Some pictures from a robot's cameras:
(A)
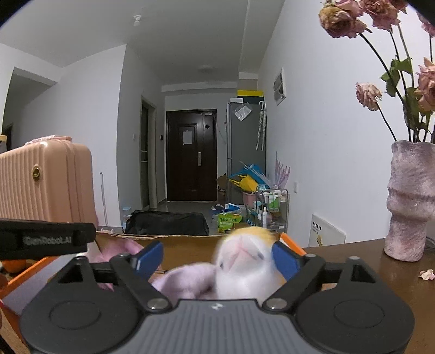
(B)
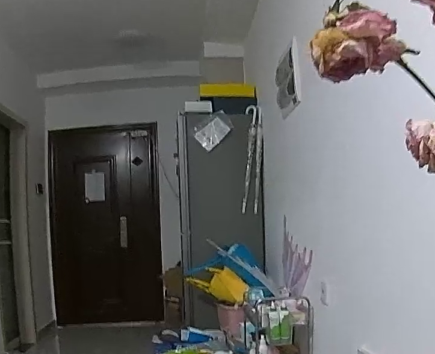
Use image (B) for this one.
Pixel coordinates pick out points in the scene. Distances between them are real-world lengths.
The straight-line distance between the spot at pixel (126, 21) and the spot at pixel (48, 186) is 2.05 m.
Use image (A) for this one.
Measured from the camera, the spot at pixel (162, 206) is 4.27 m away.
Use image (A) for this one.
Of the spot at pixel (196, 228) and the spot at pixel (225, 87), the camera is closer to the spot at pixel (196, 228).
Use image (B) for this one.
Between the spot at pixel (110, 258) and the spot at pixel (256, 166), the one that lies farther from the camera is the spot at pixel (110, 258).
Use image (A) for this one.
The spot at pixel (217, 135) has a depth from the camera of 4.49 m.
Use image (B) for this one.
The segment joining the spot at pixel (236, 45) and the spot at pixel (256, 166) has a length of 1.31 m.
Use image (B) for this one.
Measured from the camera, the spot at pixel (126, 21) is 3.59 m away.
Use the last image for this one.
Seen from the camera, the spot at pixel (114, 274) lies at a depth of 4.61 m.
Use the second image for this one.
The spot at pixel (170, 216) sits 4.75 m from the camera.
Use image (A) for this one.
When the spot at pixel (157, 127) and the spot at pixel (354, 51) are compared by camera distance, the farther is the spot at pixel (157, 127).
